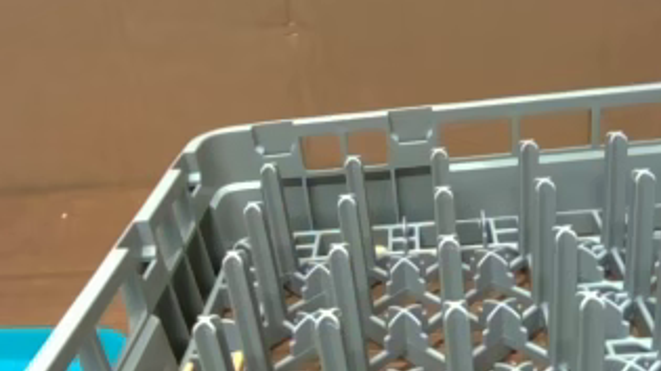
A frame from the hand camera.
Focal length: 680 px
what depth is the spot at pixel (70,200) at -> 671 millimetres.
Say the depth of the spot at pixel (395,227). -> 482 millimetres.
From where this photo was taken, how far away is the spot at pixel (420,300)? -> 415 millimetres.
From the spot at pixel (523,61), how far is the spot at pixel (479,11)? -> 57 millimetres.
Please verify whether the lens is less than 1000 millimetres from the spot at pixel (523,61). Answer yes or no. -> Yes.
